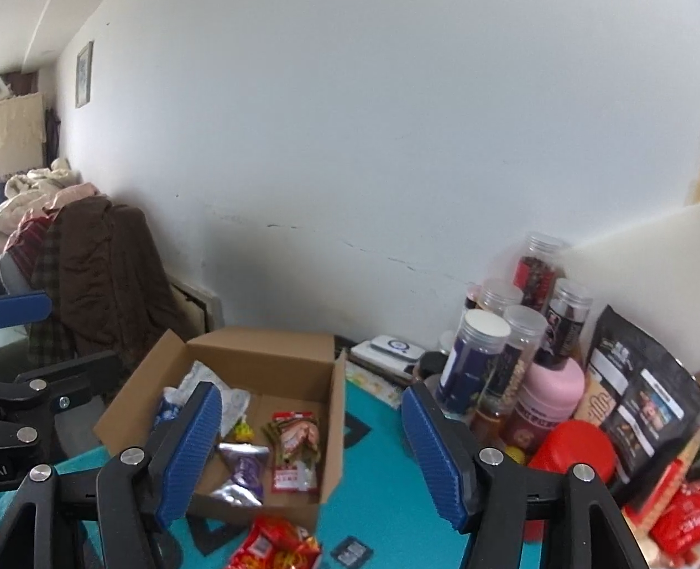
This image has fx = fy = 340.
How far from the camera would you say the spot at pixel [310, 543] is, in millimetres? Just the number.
268
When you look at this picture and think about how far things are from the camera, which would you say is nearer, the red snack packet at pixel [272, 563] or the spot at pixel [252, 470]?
red snack packet at pixel [272, 563]
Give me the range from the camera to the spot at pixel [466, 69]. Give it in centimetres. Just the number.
42.5
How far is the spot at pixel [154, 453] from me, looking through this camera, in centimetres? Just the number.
6.9
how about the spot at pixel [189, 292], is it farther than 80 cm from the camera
yes
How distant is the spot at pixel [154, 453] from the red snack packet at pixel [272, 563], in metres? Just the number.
0.302
